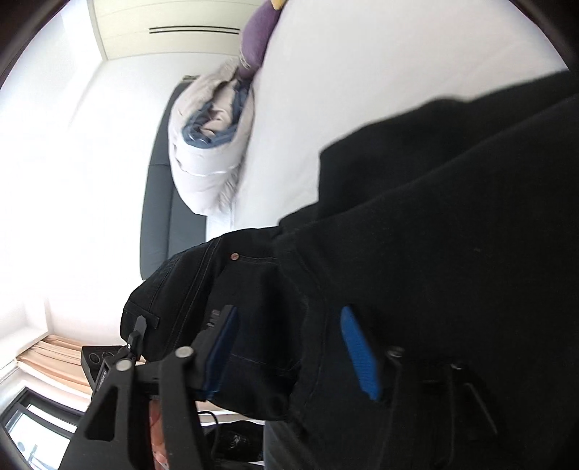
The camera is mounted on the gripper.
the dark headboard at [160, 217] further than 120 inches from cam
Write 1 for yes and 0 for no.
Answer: 0
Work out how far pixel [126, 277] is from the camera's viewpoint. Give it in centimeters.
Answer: Roughly 152.4 centimeters
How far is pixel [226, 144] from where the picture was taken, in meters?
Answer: Roughly 0.727 meters
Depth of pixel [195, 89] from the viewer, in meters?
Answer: Roughly 0.827 meters
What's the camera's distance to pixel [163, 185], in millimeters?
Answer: Roughly 1468 millimeters
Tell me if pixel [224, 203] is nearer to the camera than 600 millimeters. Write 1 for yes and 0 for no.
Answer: 0
